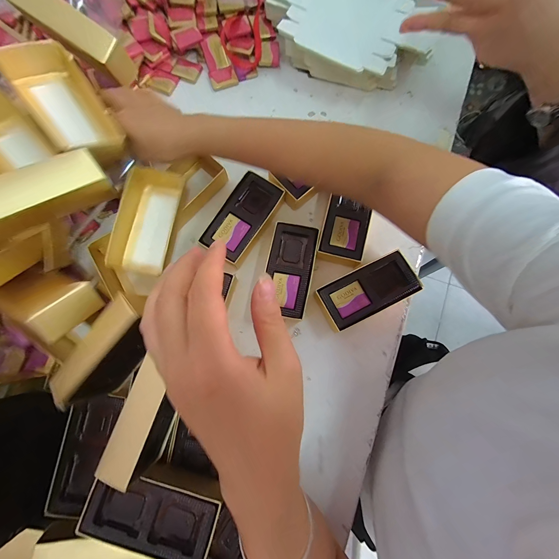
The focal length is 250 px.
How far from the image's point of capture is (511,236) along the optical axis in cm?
16.1

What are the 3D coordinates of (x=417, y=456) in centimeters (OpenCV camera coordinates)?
(12.7, 16.2, 23.0)

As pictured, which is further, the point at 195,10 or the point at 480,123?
the point at 480,123

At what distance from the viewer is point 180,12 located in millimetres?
379

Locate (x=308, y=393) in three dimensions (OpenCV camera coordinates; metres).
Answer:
(0.035, 0.137, 0.304)

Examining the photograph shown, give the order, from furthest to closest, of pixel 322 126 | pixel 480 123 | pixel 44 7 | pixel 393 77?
pixel 480 123 → pixel 393 77 → pixel 44 7 → pixel 322 126

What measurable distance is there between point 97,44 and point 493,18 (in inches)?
16.00

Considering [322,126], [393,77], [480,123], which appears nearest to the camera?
[322,126]

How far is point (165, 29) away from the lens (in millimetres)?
379

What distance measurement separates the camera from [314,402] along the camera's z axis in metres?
0.303

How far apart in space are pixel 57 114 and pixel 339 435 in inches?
18.73

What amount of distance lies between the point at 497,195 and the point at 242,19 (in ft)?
1.476

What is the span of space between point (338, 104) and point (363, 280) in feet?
0.906

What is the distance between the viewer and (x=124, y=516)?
0.228m

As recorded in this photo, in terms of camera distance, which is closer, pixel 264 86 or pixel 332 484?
pixel 332 484

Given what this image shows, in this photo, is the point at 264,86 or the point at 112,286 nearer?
the point at 112,286

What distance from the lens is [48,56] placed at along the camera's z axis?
0.268m

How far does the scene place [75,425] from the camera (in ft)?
0.882

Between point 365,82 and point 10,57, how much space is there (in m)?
0.411

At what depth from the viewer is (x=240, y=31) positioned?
0.384 metres

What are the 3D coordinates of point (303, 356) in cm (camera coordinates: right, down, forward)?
(3.0, 9.6, 31.2)

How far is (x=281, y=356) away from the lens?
0.446 feet

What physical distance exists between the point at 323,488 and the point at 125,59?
0.554m
